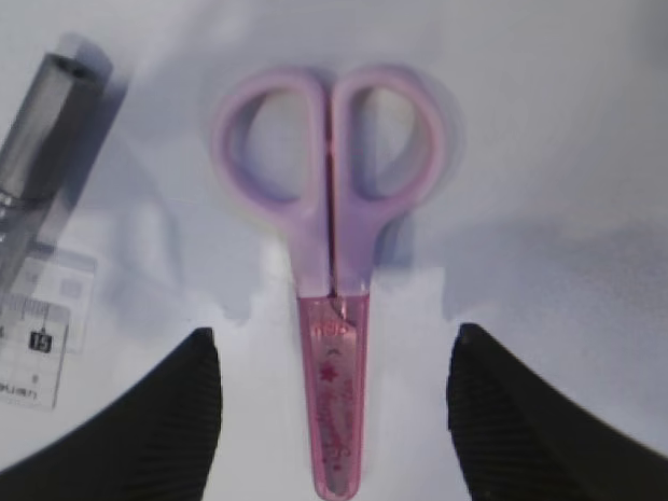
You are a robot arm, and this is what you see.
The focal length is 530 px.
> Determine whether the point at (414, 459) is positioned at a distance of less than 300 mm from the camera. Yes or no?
Yes.
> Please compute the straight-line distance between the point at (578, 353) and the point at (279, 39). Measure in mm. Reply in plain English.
I'd say 112 mm.
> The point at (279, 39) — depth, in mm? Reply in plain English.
Approximately 114 mm.
